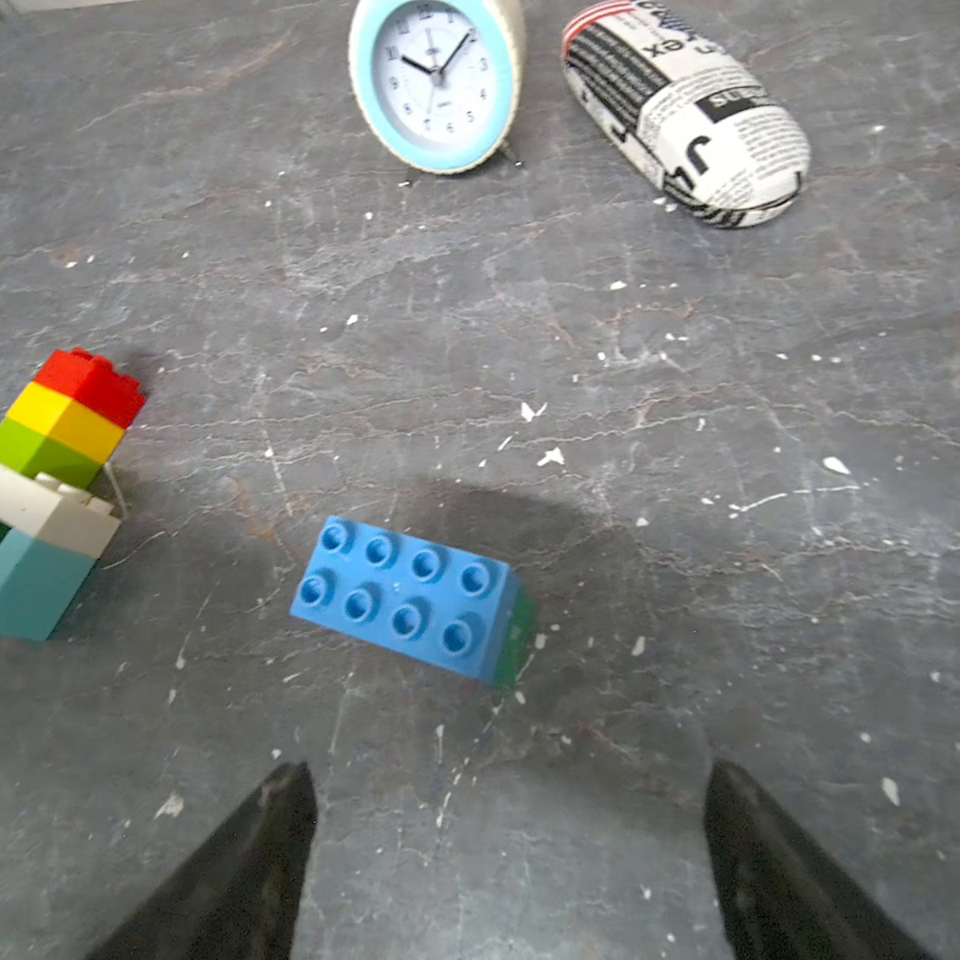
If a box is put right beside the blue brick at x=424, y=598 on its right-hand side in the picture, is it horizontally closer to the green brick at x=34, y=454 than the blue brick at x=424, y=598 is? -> no
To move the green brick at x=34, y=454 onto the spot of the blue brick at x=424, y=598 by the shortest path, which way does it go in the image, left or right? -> right
